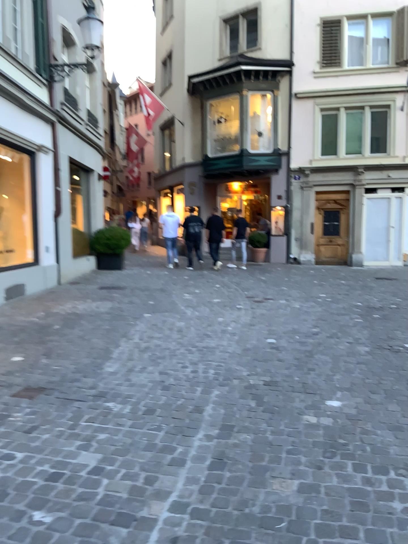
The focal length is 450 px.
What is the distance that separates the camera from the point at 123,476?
2223 mm

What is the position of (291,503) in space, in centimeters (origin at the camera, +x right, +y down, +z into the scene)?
(39, 105, 200)

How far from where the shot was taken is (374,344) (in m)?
4.45

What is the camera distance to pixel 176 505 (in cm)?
201

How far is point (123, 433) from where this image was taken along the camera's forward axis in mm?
2652

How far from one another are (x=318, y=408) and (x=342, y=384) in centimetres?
50

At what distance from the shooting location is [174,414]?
2920 millimetres

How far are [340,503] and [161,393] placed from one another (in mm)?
1573

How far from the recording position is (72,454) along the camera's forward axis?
94.8 inches

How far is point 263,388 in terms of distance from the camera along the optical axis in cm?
334

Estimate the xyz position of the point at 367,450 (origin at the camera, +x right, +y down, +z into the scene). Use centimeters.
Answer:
(88, 98, 241)

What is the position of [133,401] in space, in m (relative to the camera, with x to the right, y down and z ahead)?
(-0.48, 0.93, 3.11)

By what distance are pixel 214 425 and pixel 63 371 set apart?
149 cm

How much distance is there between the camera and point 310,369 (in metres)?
3.74

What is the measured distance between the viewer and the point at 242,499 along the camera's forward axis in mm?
2045
